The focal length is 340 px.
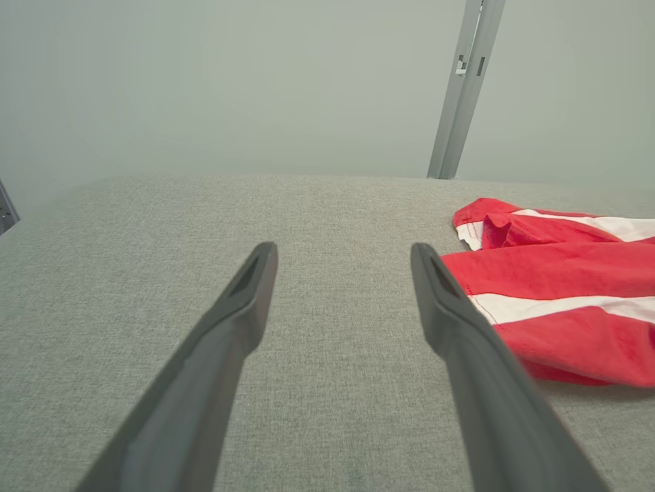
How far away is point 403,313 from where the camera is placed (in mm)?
244

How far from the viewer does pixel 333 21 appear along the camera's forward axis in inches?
22.98

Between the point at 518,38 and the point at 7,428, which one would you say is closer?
the point at 7,428

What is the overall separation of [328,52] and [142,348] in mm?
600

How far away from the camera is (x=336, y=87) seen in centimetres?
64.9

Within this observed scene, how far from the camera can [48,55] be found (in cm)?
57.9

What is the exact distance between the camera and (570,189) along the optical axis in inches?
18.06

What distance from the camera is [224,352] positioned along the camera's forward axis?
0.234ft

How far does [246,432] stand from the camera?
0.178 metres

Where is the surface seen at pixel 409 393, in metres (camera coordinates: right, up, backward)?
(0.049, -0.088, -0.199)

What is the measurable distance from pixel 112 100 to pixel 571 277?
0.781 m

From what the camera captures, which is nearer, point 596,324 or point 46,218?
point 596,324

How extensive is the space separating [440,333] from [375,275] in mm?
194

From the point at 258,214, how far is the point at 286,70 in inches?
16.25

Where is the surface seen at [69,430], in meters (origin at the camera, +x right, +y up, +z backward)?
(-0.136, -0.098, -0.174)

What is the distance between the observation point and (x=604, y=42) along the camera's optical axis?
2.060ft

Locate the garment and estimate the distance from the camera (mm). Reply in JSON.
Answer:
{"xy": [614, 273], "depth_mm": 236}

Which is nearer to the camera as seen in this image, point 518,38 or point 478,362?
point 478,362
